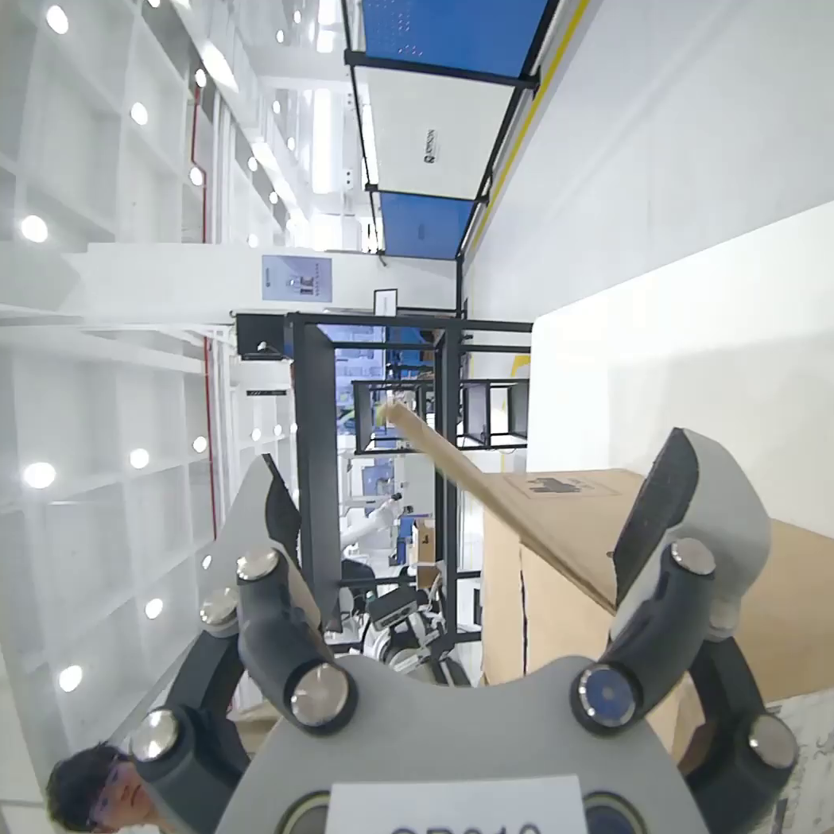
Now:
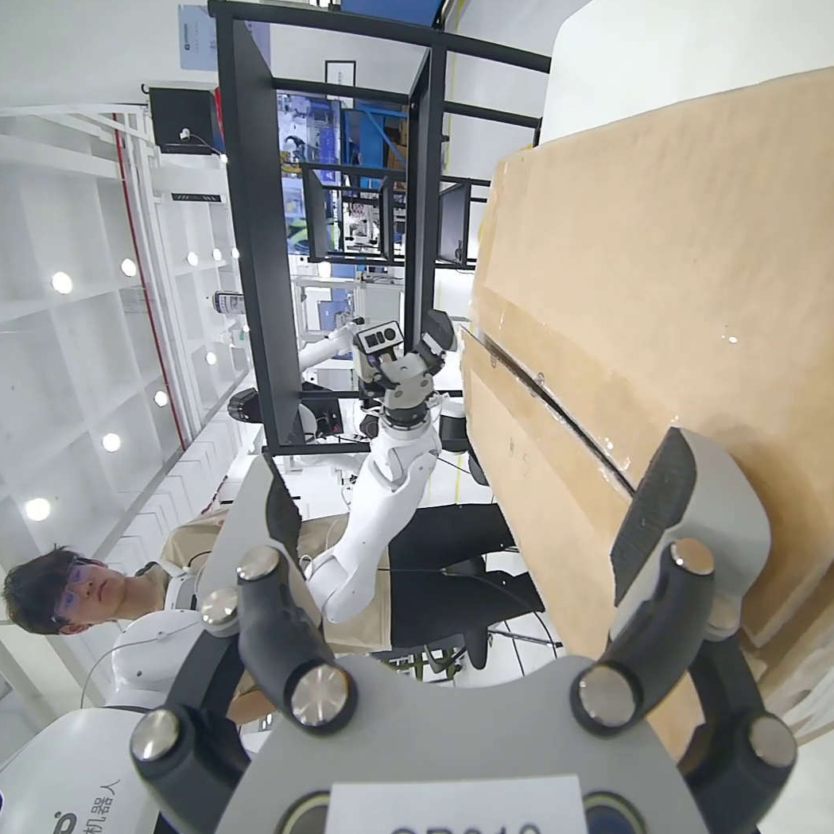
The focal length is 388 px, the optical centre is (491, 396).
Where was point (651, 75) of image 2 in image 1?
[600, 368]
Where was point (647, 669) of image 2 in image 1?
on the gripper
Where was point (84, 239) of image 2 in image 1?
[165, 423]
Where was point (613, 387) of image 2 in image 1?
hidden
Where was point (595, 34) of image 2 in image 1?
[562, 324]
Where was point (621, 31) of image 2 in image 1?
[578, 329]
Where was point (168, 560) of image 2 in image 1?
hidden
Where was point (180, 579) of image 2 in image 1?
hidden
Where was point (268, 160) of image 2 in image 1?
[326, 398]
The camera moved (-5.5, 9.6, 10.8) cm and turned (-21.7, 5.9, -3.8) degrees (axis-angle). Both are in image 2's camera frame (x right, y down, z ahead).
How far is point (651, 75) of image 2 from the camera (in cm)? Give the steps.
Same point in image 1: (600, 368)
Lens distortion: too large to triangulate
Depth ~ 35.8 cm
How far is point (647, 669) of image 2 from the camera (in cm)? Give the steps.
Same point in image 1: it moves with the camera, so can't triangulate
Depth ~ 5.8 cm
